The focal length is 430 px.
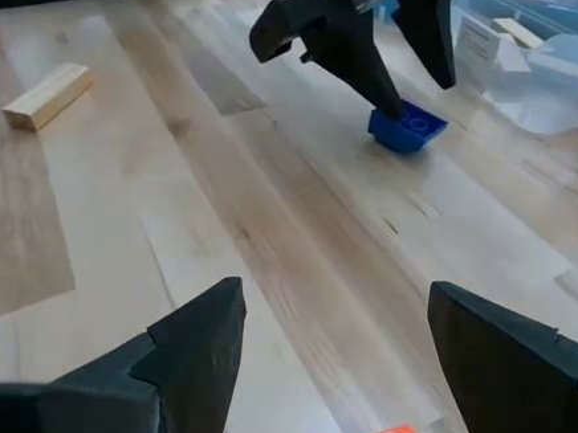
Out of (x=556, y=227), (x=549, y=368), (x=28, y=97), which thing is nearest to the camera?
(x=549, y=368)

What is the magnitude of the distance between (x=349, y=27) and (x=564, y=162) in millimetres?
197

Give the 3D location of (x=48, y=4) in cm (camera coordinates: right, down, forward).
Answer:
(-27.2, -23.9, 49.6)

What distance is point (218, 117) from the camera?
350 mm

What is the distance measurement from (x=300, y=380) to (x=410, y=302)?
0.075 m

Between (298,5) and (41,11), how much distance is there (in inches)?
14.93

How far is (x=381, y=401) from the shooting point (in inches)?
7.72

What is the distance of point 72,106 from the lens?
0.355 metres

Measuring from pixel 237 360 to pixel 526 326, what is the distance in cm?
6.0

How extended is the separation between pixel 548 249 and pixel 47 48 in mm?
465

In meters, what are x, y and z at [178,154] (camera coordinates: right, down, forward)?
(-0.080, -0.045, 0.317)

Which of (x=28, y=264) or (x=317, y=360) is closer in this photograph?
(x=317, y=360)

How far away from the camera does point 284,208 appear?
28.0 cm

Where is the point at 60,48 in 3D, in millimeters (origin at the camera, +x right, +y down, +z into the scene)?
(-221, -163, 425)

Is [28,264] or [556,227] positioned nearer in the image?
[28,264]

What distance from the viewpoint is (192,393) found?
7.0cm

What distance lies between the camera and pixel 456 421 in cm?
19.0

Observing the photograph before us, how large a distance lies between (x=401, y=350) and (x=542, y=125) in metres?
0.239

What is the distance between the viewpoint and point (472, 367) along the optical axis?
0.082 m

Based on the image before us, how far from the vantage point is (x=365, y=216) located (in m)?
0.277

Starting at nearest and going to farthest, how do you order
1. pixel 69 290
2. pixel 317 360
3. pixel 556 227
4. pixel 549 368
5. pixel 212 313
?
pixel 549 368, pixel 212 313, pixel 317 360, pixel 69 290, pixel 556 227

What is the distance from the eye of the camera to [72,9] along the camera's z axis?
487 millimetres

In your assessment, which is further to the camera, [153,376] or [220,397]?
[220,397]
